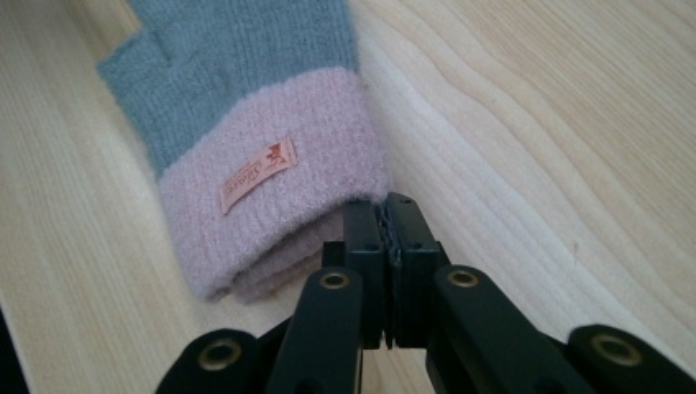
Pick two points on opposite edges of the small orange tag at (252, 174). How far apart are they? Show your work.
True span ~ 3.4 cm
Endpoints: (221, 197), (292, 147)
Span in the image = sqrt((292 - 221)**2 + (197 - 147)**2) = 87 px
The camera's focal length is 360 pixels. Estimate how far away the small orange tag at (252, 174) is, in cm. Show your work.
Distance = focal length * true span / span in the image = 360 * 3.4 / 87 = 14.1 cm
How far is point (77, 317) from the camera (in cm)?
15.2
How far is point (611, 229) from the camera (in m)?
0.154
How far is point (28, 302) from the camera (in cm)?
15.4
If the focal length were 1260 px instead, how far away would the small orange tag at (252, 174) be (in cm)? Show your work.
Distance = focal length * true span / span in the image = 1260 * 3.4 / 87 = 49.2 cm
